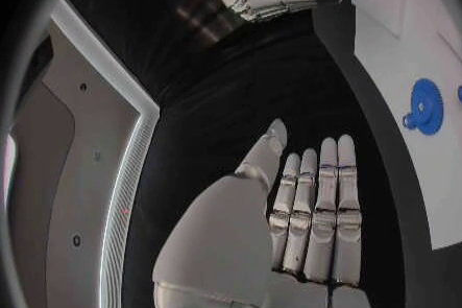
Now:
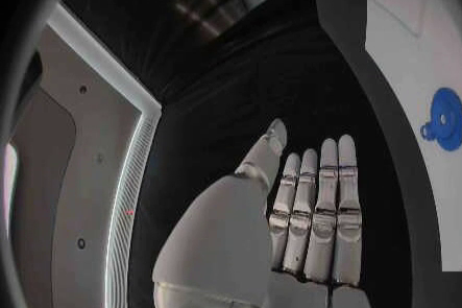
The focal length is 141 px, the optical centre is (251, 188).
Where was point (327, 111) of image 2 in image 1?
[321, 114]
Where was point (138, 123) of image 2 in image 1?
[136, 124]
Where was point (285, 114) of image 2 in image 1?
[283, 115]
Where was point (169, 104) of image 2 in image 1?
[168, 107]
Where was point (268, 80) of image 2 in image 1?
[265, 85]
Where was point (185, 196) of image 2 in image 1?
[182, 196]
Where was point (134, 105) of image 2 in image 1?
[132, 106]
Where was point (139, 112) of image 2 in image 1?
[137, 112]
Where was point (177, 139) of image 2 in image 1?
[175, 140]
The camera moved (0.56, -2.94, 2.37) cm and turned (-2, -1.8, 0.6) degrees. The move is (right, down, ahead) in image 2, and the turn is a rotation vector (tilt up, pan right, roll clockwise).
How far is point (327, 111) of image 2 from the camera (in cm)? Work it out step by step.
Same point in image 1: (321, 114)
Lens distortion: too large to triangulate
Depth by eye ≈ 61.3 cm
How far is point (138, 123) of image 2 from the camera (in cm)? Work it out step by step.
Same point in image 1: (136, 124)
Lens distortion: too large to triangulate
Depth by eye ≈ 125.6 cm
